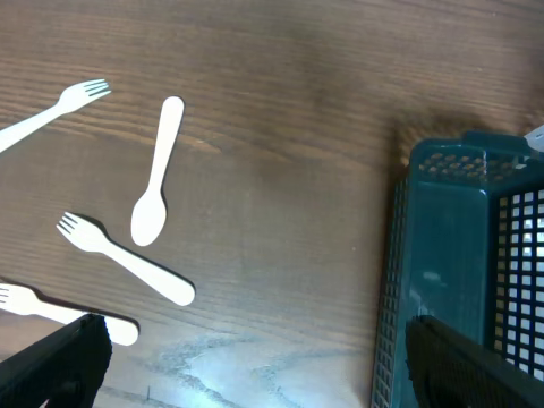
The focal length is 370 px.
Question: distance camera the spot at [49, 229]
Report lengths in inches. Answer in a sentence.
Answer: In this image, the depth of the spot at [49, 229] is roughly 14.5 in.

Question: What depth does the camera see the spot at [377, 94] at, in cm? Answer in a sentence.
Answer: The estimated depth of the spot at [377, 94] from the camera is 40.6 cm.

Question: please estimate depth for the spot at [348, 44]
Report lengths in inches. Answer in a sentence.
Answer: In camera coordinates, the spot at [348, 44] has a depth of 16.3 in.

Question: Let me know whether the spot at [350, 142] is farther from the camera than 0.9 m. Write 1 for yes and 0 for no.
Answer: 0

